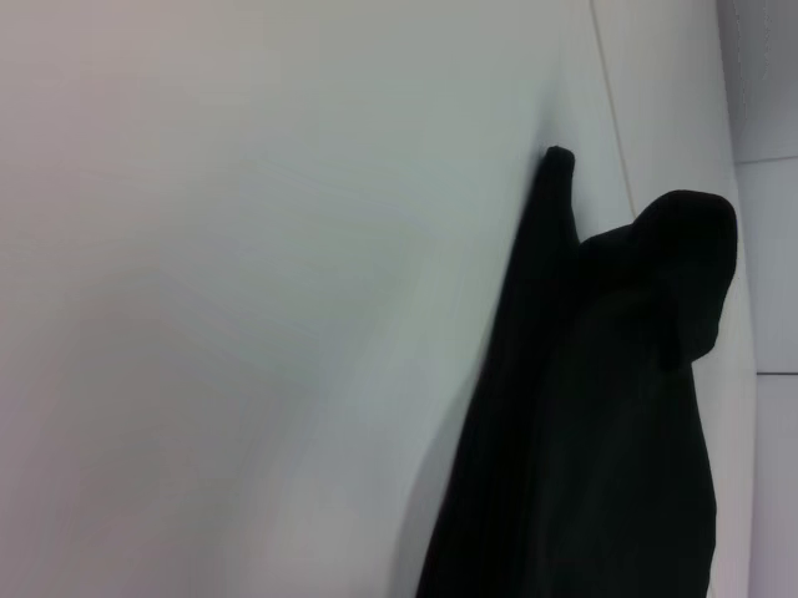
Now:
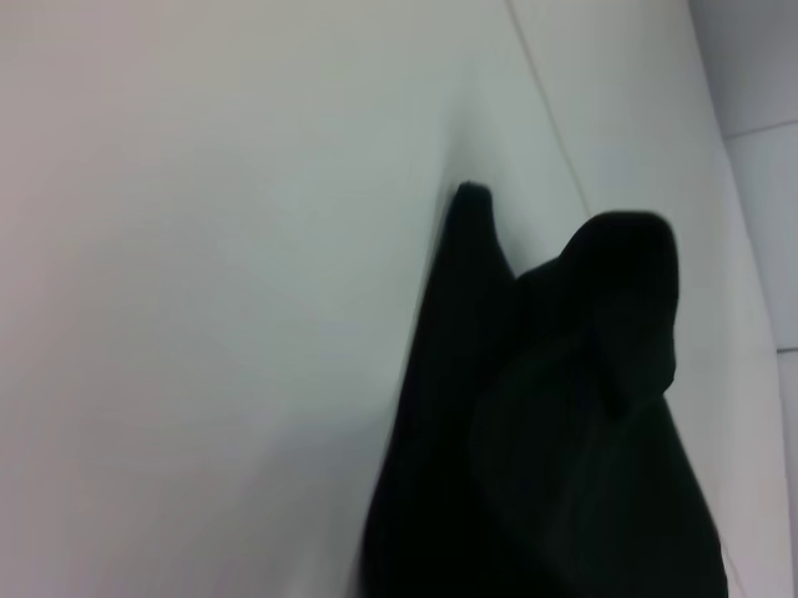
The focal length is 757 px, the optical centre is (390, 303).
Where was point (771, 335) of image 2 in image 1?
[754, 360]
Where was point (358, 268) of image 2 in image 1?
[477, 203]
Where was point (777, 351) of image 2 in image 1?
[757, 374]
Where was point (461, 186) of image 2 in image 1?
[550, 149]
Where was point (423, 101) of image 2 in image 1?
[529, 73]
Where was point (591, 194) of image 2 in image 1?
[633, 188]
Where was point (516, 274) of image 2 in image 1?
[581, 239]
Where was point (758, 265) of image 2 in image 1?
[750, 290]
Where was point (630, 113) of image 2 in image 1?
[667, 122]
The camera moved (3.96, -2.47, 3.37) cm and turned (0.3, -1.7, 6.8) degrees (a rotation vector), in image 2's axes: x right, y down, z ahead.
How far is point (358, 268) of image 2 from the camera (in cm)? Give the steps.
In image 1: (477, 203)
Lens distortion: small
Corrected for the turn = (477, 203) rotated by (-0.3, 1.7, -6.8) degrees = (487, 196)
Parallax in x = 487 - 358 = 129 px
Pixels from centre = 487 - 390 = 97 px
Depth = (focal length · move right - pixels from centre · move ahead) / parallax = (757 · 3.96 - 97 · 3.37) / 129 = (2997.72 - 326.89) / 129 = 2670.83 / 129 = 20.7 cm
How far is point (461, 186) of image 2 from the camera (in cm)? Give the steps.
In image 1: (550, 149)
Lens distortion: small
Corrected for the turn = (550, 149) rotated by (-0.3, 1.7, -6.8) degrees = (554, 133)
Parallax in x = 554 - 461 = 93 px
Pixels from centre = 554 - 390 = 164 px
Depth = (focal length · move right - pixels from centre · move ahead) / parallax = (757 · 3.96 - 164 · 3.37) / 93 = (2997.72 - 552.68) / 93 = 2445.04 / 93 = 26.3 cm
